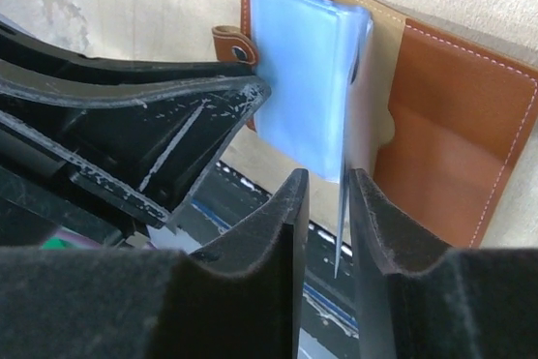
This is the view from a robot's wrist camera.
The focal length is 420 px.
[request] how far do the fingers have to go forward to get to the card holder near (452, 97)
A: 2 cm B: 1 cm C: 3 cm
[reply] C
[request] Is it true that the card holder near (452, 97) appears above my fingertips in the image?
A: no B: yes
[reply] B
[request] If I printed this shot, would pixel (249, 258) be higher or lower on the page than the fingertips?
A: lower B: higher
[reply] A
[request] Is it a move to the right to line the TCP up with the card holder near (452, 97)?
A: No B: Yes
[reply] B
